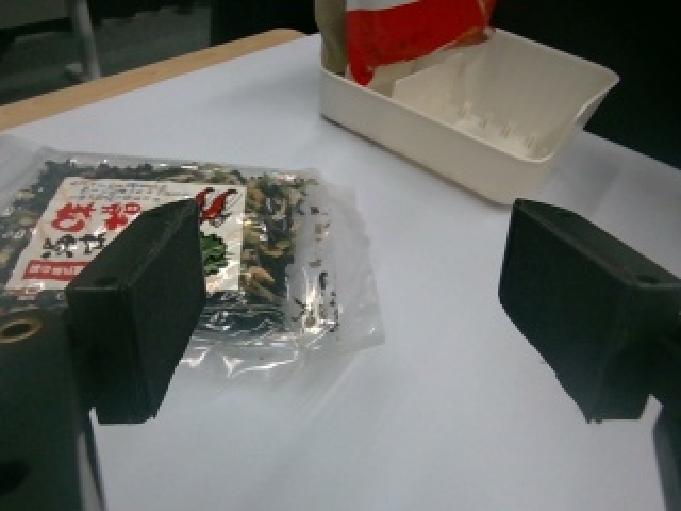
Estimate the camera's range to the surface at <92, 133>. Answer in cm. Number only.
37.4
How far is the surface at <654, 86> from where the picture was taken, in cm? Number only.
50.1
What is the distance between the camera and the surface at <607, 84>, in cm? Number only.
41.0
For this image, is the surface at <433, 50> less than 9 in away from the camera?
No
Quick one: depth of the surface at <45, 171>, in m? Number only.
0.307
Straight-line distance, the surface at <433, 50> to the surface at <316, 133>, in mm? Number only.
129
